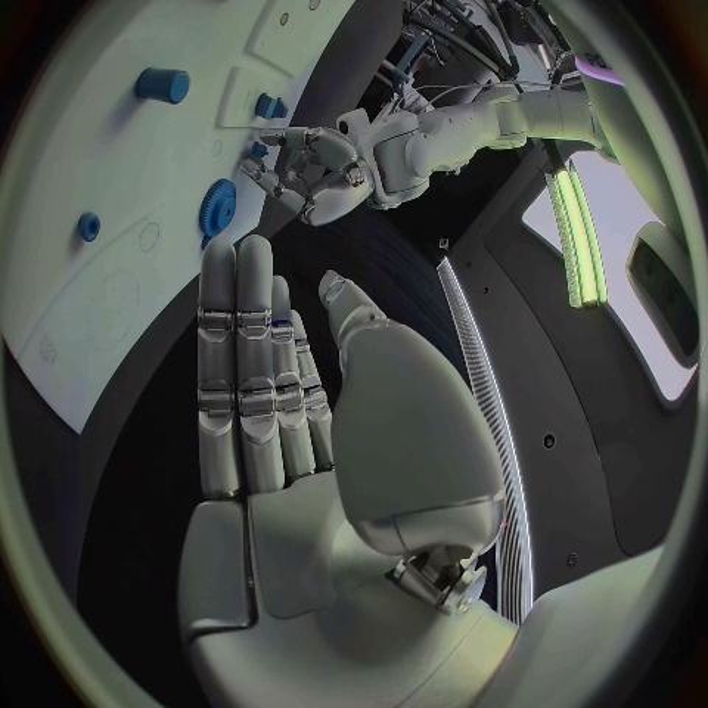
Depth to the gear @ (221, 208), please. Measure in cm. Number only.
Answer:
16.5
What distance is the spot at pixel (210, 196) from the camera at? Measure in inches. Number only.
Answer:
5.8
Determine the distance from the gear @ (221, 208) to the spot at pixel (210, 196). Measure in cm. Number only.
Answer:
1.8
